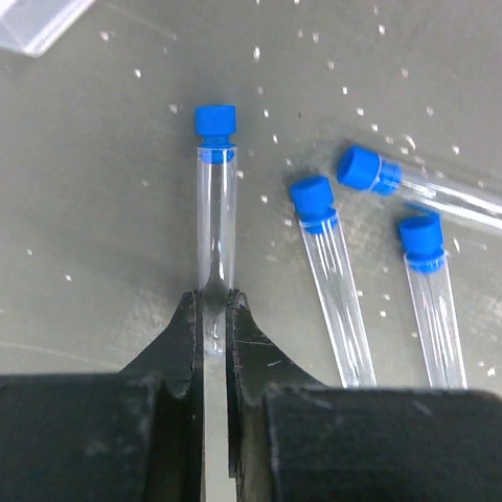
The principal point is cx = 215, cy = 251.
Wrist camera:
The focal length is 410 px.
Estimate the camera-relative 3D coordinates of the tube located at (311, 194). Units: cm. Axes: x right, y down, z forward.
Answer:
(3.0, -1.8, 12.9)
